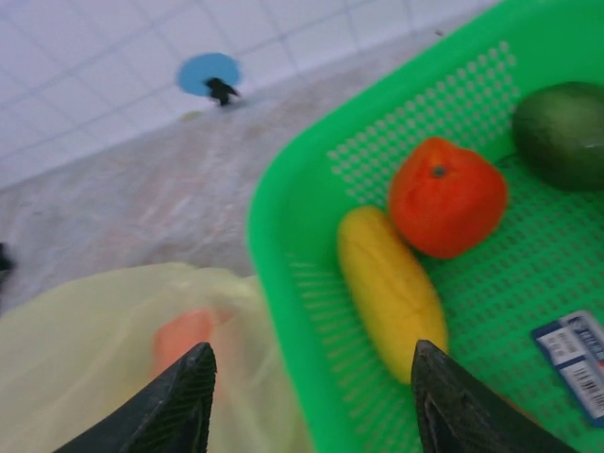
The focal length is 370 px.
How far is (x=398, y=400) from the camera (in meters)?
0.21

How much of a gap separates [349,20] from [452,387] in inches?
16.31

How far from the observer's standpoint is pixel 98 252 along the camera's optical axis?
1.467 ft

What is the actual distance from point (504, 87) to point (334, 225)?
0.478ft

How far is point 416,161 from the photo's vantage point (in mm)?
231

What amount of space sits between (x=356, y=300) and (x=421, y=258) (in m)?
0.06

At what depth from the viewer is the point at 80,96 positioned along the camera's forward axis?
49.8 centimetres

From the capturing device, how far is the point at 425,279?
0.23m

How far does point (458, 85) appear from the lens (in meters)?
0.23

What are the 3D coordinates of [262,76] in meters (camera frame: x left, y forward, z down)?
(0.054, 0.463, -0.189)

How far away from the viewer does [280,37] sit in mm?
415

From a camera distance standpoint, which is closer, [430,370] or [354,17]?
[430,370]

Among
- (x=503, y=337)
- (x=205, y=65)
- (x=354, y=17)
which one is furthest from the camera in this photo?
(x=205, y=65)

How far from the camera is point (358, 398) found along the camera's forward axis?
18.0 cm

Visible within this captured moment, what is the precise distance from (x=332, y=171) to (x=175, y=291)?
14.4cm

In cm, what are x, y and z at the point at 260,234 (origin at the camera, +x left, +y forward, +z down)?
(2.7, 22.1, 0.4)

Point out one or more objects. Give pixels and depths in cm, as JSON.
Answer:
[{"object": "dark green fruit", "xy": [562, 132], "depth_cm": 21.2}, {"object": "long yellow fruit", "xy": [391, 293], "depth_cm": 21.8}, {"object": "barcoded label", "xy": [576, 363], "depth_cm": 20.4}, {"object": "orange-red fruit", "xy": [446, 196], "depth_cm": 21.3}]

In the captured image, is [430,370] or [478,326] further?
[478,326]
